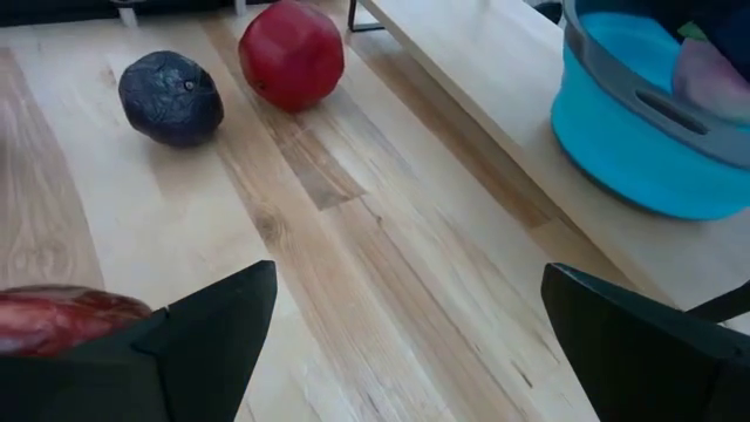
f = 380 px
Question: If the camera had to dodge the pink fruit at (717, 77), which way should it dodge, left or right?
Answer: left

Question: If I crop the image to keep only what lies left of the gripper, will the pink fruit at (717, 77) still be in the crop?
Answer: no

Question: Of the two sideways gaps around the blue bowl at (670, 177), is the gap to the left border the larger one?
Answer: yes

